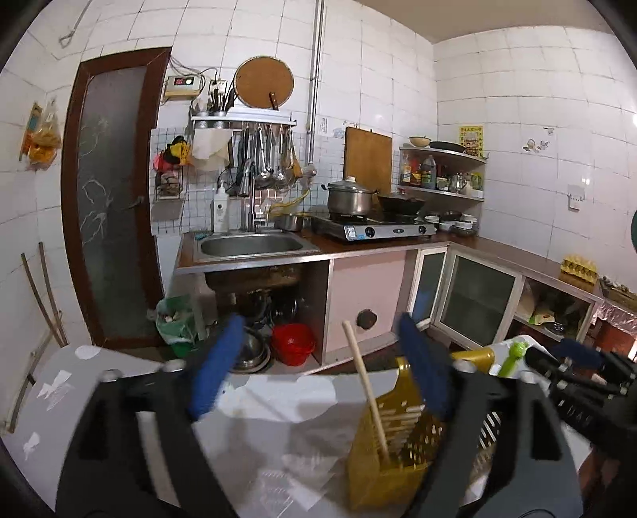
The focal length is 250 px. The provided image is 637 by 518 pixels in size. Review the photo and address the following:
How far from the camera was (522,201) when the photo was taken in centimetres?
135.2

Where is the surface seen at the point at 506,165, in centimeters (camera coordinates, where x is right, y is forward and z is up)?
(148.3, 142.5, 69.1)

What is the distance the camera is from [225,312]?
4.634 ft

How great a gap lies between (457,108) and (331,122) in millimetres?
1298

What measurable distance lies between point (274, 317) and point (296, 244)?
0.525 m

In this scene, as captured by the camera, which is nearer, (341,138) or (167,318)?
(167,318)

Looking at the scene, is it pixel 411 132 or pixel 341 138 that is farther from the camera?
pixel 411 132

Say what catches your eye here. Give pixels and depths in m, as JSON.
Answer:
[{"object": "brown door", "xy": [112, 199], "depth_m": 0.995}, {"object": "sink", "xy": [251, 243], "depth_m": 1.108}, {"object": "red bucket", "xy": [293, 343], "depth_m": 1.211}, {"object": "gas stove", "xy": [374, 229], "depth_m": 1.204}]

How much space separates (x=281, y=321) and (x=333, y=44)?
191.7cm

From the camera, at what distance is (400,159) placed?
71.61 inches

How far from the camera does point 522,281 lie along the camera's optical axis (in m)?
0.995

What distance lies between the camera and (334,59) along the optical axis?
132.6 centimetres

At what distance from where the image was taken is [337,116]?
4.834 feet

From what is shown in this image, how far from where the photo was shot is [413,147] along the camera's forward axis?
1719mm

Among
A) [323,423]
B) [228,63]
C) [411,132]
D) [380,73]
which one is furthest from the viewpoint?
[411,132]

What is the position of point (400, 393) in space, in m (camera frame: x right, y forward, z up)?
(0.070, 0.178, -0.120)

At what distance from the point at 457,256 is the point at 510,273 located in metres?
0.402

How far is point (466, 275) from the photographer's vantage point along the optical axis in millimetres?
1368
